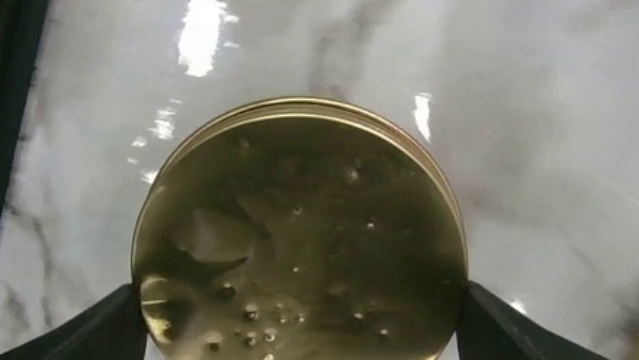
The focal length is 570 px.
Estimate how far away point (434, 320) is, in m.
0.141
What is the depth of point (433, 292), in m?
0.138
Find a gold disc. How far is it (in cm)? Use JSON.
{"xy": [301, 256], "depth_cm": 13.5}
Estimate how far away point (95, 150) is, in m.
0.160
